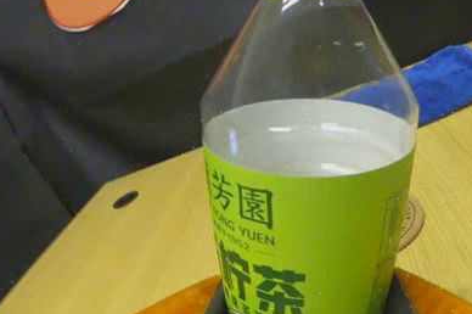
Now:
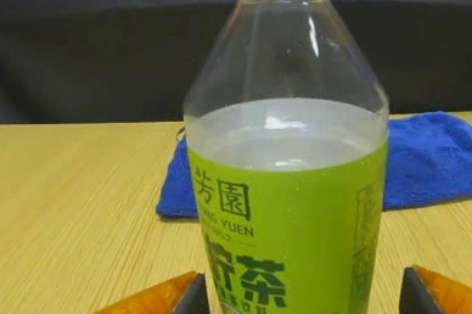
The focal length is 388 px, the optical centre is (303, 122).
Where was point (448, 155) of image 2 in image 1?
[456, 76]
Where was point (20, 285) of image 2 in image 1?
[204, 245]
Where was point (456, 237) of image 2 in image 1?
out of view
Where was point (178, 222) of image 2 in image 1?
hidden
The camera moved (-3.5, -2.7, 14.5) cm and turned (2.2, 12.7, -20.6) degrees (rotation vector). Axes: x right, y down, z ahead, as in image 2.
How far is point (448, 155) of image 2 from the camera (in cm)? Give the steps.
Match in image 1: (456, 76)
Lens distortion: too large to triangulate
Depth ≈ 36.1 cm
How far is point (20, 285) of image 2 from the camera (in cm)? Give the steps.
Match in image 1: (204, 245)
Lens distortion: too large to triangulate
Depth ≈ 18.9 cm
